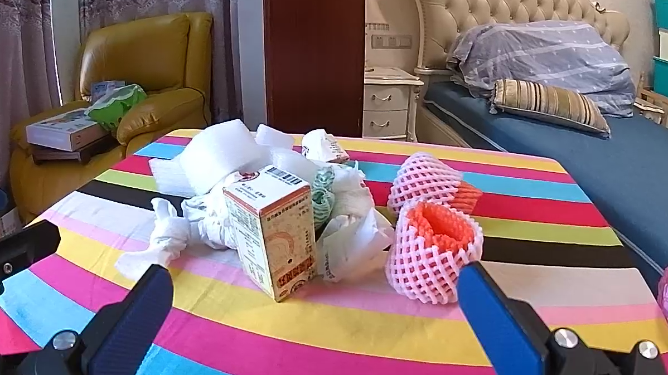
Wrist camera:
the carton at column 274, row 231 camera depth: 25.5 cm
